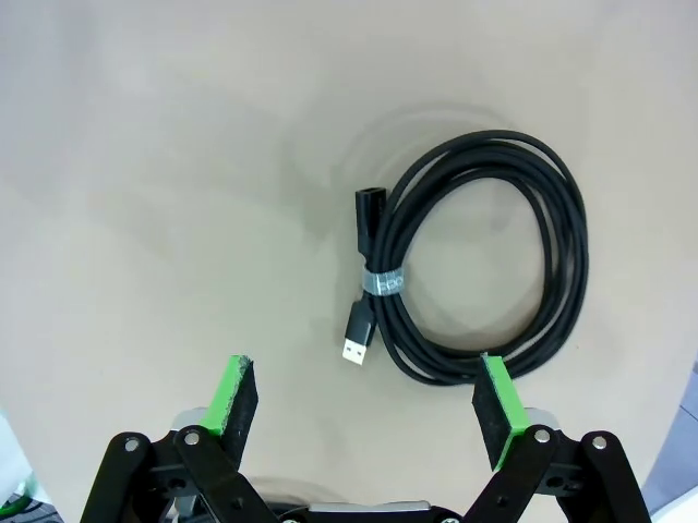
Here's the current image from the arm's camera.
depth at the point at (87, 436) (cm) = 22
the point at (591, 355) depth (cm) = 23
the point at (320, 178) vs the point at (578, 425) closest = point at (320, 178)
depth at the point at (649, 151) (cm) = 20
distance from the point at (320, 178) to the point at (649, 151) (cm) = 21
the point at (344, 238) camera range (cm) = 20
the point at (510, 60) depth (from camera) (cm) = 18
